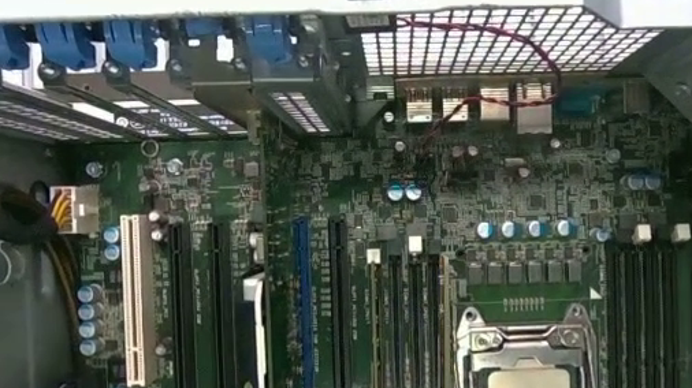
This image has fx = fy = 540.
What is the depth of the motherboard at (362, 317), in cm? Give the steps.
Actual size ≈ 31.0 cm
Opposite edges: (82, 347), (680, 285)
Size in the image = sqrt((680 - 82)^2 + (347 - 285)^2) = 601 px
Distance from the camera = focal length * actual size / size in the image = 540 * 31.0 / 601 = 27.9 cm
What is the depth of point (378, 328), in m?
0.282
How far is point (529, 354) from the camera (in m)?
0.280
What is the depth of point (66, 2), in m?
0.130
